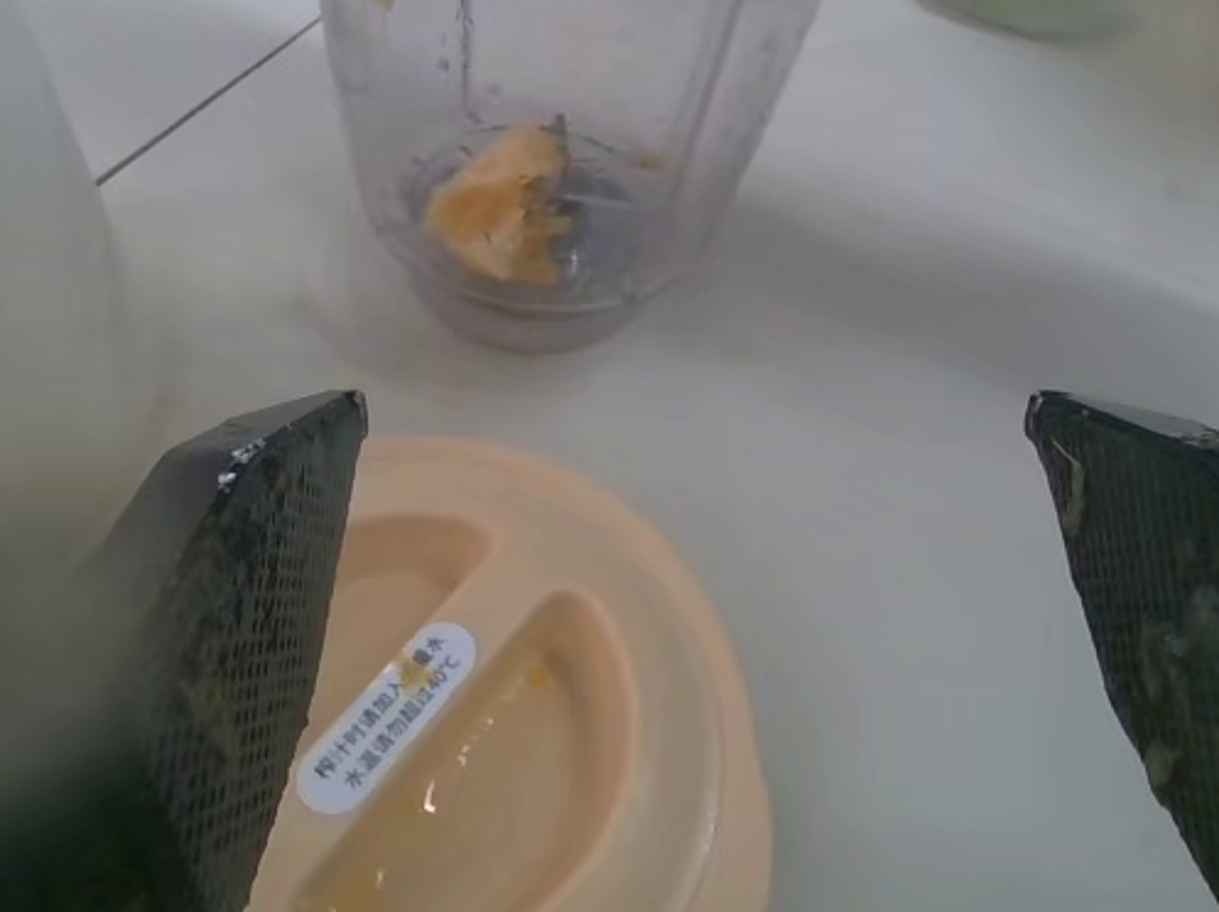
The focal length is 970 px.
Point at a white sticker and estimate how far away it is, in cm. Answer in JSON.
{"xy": [351, 758], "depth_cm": 15.2}
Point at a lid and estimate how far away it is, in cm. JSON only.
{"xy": [531, 680], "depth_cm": 17.7}
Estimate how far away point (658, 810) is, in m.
0.160
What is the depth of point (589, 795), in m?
0.164
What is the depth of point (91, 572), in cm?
6.2
